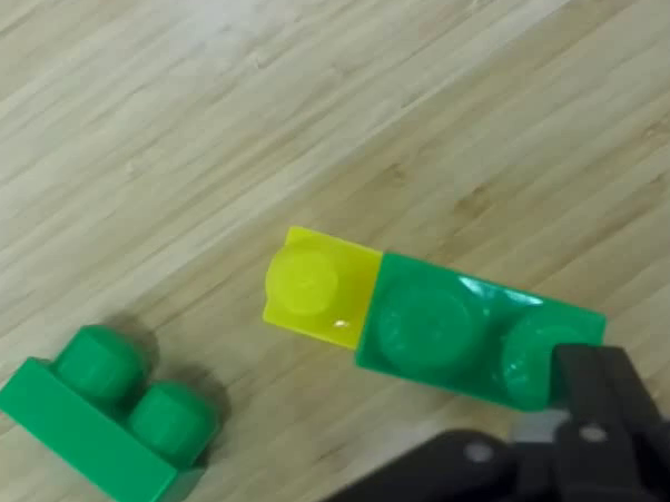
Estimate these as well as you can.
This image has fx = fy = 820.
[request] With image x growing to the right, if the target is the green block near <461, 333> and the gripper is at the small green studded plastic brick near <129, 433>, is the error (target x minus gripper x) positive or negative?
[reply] positive
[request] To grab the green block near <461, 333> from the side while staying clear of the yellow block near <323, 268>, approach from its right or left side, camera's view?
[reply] right
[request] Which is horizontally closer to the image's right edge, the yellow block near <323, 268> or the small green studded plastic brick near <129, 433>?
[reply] the yellow block
